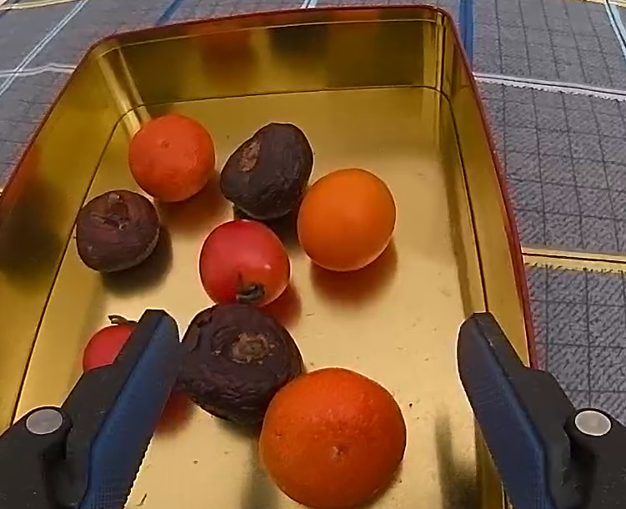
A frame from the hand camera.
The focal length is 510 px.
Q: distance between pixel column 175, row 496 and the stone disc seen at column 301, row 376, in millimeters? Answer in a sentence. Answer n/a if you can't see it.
n/a
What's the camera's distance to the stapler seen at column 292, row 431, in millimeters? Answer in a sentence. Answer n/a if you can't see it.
n/a
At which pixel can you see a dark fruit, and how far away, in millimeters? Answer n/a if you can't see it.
column 239, row 362, 151 mm
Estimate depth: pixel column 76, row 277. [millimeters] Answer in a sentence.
That's 206 mm.
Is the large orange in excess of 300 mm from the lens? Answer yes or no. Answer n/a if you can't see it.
No.
